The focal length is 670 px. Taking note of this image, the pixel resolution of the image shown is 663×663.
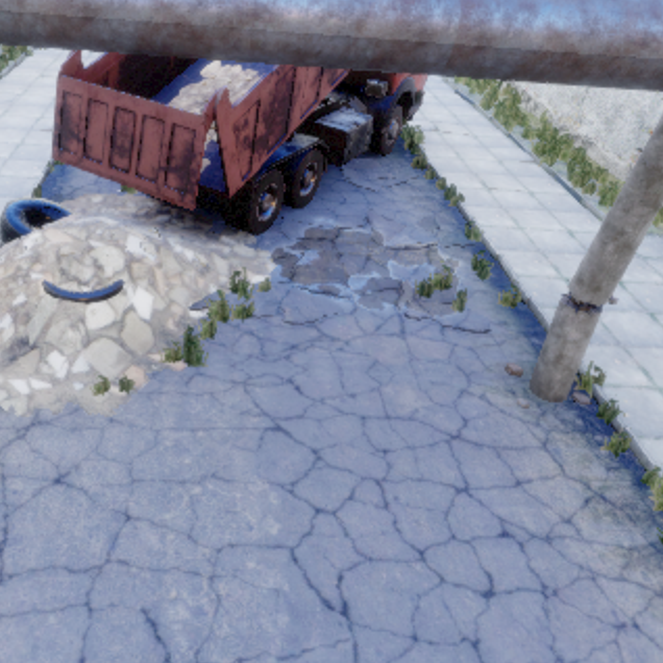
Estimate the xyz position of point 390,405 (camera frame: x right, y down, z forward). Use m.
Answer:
(0.70, 0.91, 9.04)

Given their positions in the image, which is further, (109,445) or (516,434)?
(516,434)

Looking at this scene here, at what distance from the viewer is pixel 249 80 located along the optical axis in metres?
12.4

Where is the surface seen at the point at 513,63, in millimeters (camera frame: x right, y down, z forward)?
(1034, -1567, 3912)

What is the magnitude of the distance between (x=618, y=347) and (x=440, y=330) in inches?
107

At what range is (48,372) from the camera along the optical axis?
8.31 metres

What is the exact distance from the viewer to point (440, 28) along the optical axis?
145 inches

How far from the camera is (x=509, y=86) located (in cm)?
2354

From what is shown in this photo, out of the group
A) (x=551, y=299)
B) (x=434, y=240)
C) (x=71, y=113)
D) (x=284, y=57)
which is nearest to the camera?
(x=284, y=57)

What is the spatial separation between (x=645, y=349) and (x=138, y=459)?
7.91 metres

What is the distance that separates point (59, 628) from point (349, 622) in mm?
2577

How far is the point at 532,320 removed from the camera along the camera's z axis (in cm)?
1138

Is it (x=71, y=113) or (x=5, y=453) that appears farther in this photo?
(x=71, y=113)

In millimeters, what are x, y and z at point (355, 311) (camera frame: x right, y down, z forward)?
(315, -363, 10760)

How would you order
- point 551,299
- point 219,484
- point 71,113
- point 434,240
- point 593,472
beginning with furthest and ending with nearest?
point 434,240
point 551,299
point 71,113
point 593,472
point 219,484

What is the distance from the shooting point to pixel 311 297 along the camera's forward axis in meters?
10.9

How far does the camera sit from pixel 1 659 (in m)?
5.53

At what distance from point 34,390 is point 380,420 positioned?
4.36m

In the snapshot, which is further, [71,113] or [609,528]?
[71,113]

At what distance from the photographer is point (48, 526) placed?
21.7ft

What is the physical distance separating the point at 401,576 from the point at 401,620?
1.50 feet

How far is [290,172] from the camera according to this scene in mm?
12709

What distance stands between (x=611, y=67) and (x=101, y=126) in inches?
318
